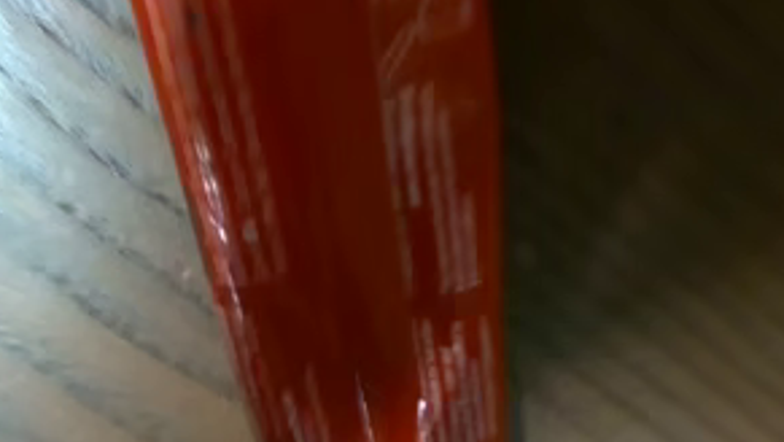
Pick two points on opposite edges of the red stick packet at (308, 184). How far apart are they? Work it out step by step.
True size ≈ 2.9 cm
Opposite edges: (194, 215), (496, 135)
Size in the image = √((496 - 194)² + (215 - 135)²) = 312 px
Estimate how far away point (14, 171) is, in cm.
8.9
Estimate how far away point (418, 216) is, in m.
0.084
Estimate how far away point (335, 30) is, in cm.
7.3
